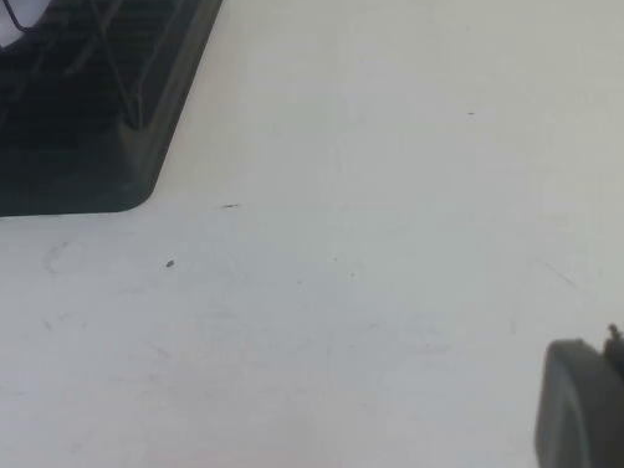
Between the spot at (456, 61) and the white table at (392, 193), the one that comes first in depth is the white table at (392, 193).
Looking at the spot at (101, 81) and the spot at (433, 432), what sits nearer the lens is the spot at (433, 432).
Looking through the camera, the spot at (178, 428) is about 10.9 inches away.
Along the camera's viewing axis, the spot at (198, 85) is 19.1 inches out.
Measured from the camera, the spot at (357, 394) is 11.0 inches away.
The z-distance from the camera to the spot at (481, 193) is 14.4 inches.
